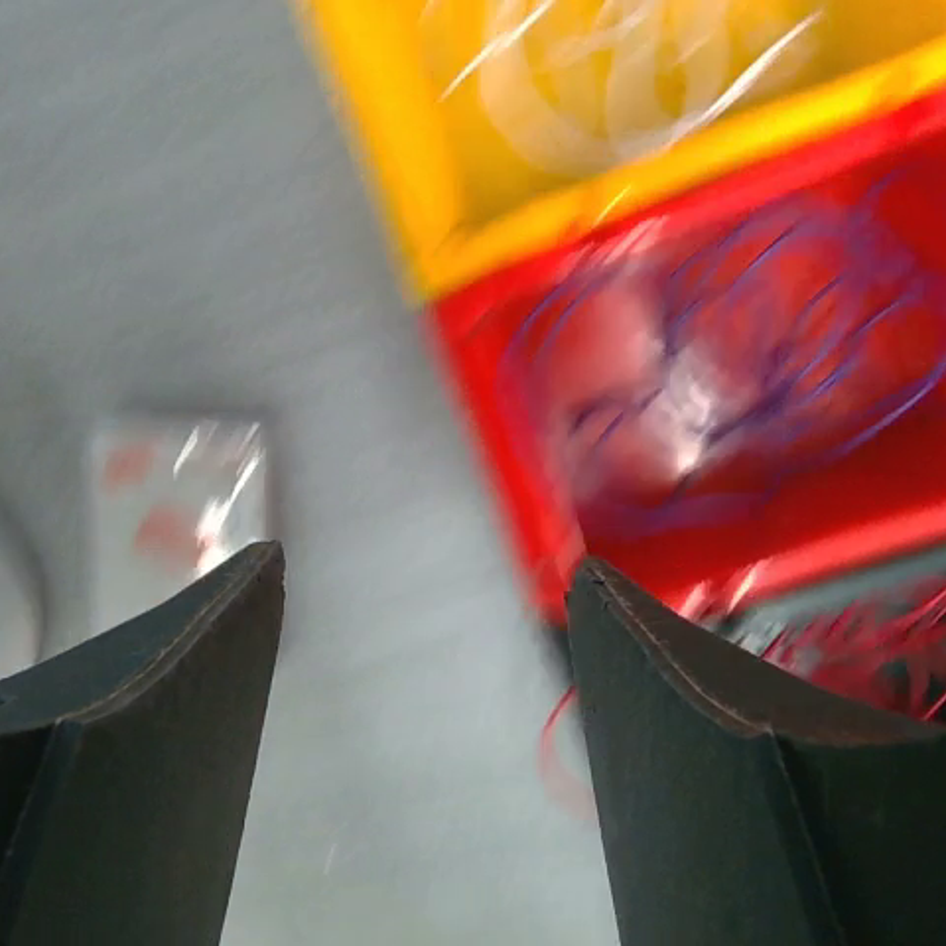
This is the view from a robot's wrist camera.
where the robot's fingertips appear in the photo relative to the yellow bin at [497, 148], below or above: Below.
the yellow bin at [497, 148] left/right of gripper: Right.
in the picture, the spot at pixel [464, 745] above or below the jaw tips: Below.
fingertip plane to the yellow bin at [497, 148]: 19.6 cm.
